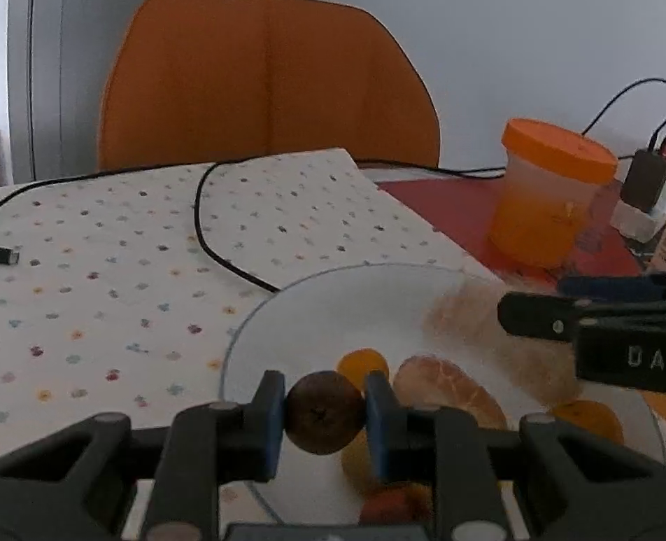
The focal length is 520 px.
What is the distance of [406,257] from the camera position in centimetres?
39.0

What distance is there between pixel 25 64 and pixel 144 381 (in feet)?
4.71

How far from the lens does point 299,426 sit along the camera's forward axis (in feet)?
0.42

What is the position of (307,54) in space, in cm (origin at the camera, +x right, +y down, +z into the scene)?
(-3.5, -30.2, 68.6)

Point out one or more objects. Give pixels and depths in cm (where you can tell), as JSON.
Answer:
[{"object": "peeled citrus segment", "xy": [445, 388], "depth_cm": 23.9}, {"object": "black cable", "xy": [198, 222]}, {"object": "orange chair", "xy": [264, 87], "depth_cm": 67.3}, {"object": "glass plate", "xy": [306, 297]}, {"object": "charger", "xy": [648, 192], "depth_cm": 51.2}, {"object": "small round brown fruit", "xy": [323, 407], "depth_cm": 12.8}]

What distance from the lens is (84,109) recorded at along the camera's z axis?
55.71 inches

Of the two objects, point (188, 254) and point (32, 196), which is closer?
point (188, 254)

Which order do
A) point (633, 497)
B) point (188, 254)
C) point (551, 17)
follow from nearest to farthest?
point (633, 497) → point (188, 254) → point (551, 17)

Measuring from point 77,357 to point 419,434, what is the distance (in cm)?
20.4

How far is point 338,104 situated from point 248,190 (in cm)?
34.2

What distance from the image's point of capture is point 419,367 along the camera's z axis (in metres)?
0.25

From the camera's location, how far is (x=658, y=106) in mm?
681

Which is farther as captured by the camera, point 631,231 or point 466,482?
point 631,231

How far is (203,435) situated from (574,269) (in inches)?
16.62

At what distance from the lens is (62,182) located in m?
0.39

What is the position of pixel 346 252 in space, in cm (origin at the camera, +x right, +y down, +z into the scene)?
(1.0, -1.3, 38.0)

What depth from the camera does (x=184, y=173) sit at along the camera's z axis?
449 mm

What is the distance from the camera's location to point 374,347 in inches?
10.81
